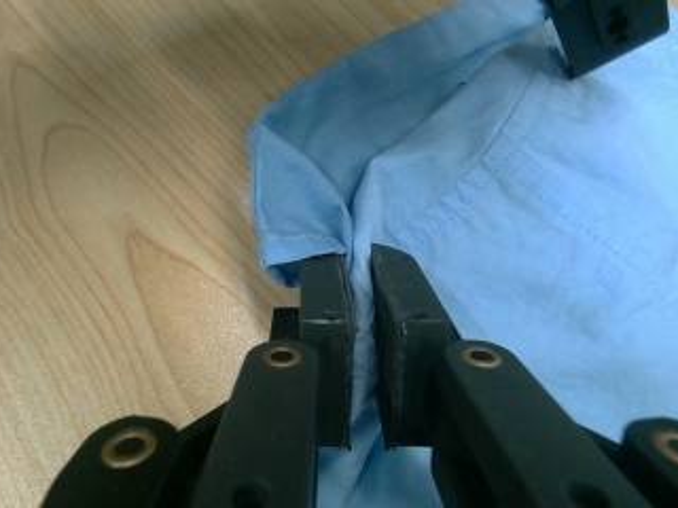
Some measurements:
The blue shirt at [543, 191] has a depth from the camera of twelve centimetres.
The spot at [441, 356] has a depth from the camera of seven centimetres.
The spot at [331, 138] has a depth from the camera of thirteen centimetres.
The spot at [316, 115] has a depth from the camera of thirteen centimetres.
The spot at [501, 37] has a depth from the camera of fourteen centimetres.
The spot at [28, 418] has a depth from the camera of ten centimetres.
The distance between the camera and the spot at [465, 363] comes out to seven centimetres.
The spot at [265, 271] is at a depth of eleven centimetres.
